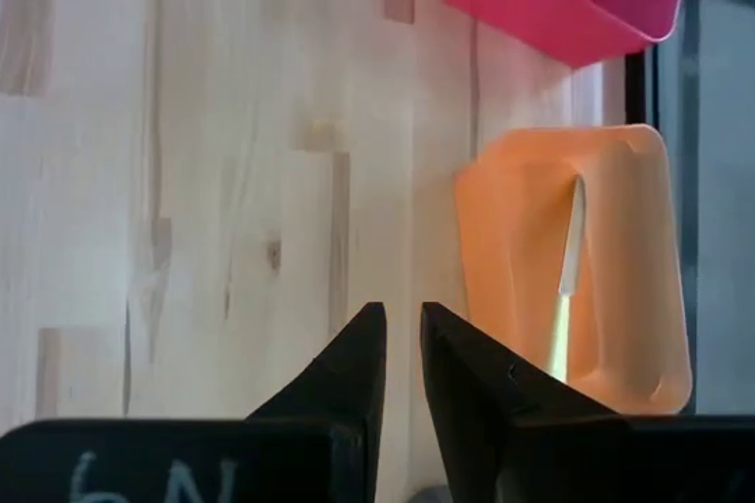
Relative to my gripper, is the orange bin at pixel (625, 252) on the left or the right?
Answer:
right
How far should the end effector advance along its axis to be level with the orange bin at pixel (625, 252)? Use cm. Number only.
Answer:
21.4
Is the target, the yellow-handled utensil at pixel (568, 273), left or right of where the fingers are?
Answer:
right
